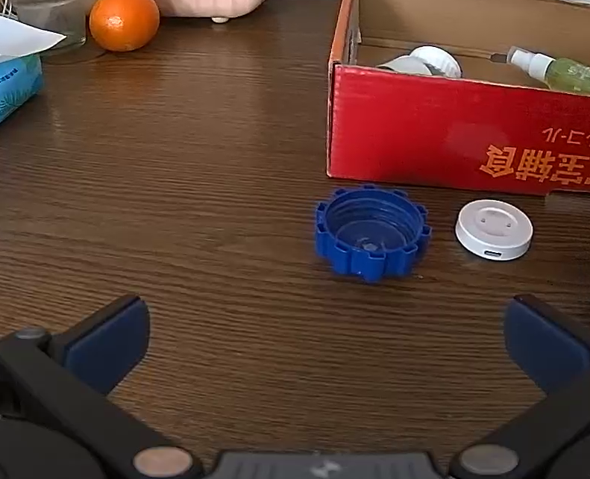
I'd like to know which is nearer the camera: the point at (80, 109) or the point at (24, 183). The point at (24, 183).
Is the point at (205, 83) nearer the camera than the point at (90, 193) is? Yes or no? No.
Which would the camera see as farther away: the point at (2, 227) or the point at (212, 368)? The point at (2, 227).
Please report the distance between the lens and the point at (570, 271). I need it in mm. 263 mm.
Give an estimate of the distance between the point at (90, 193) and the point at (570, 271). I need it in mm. 268 mm.
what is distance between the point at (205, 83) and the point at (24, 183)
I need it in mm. 170 mm.
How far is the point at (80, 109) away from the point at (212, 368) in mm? 256 mm.
